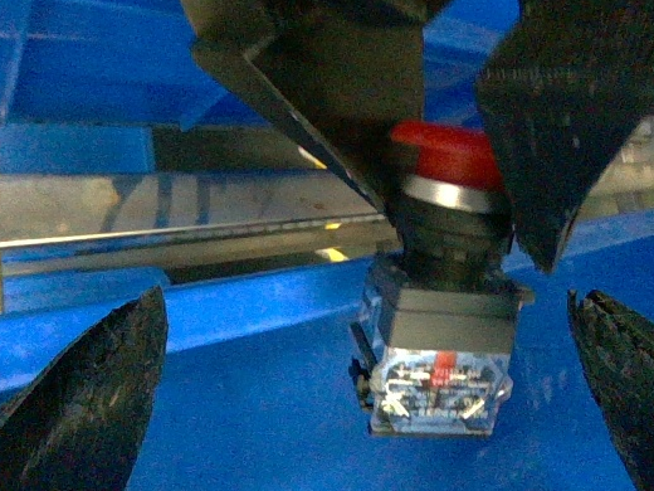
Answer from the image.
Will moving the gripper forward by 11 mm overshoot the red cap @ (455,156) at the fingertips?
No

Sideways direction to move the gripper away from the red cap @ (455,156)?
Left

